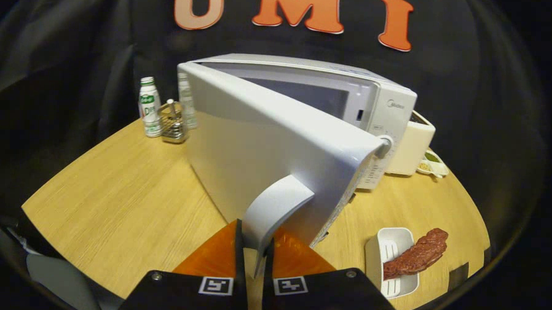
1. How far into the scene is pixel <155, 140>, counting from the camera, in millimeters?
497 mm.
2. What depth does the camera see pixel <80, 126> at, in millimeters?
580 mm.
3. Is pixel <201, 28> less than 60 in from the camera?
Yes.
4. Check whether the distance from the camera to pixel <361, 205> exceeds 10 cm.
Yes.
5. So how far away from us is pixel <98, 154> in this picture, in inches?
15.7 in.
